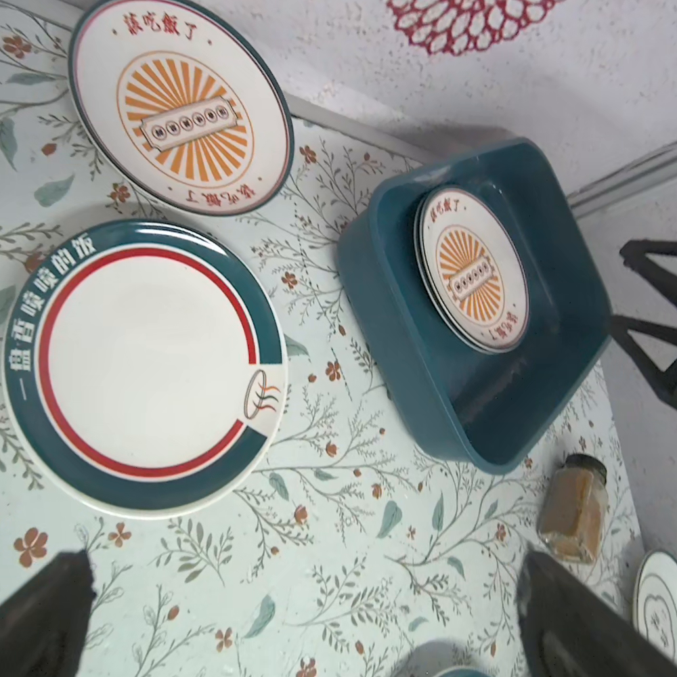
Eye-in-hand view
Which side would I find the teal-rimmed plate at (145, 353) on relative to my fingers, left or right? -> left
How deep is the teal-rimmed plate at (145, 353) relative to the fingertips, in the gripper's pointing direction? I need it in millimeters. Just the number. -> 202
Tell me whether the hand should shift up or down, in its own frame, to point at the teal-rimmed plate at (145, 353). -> down
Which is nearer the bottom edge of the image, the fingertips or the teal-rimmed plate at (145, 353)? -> the fingertips
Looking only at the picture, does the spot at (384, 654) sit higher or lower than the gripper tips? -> lower
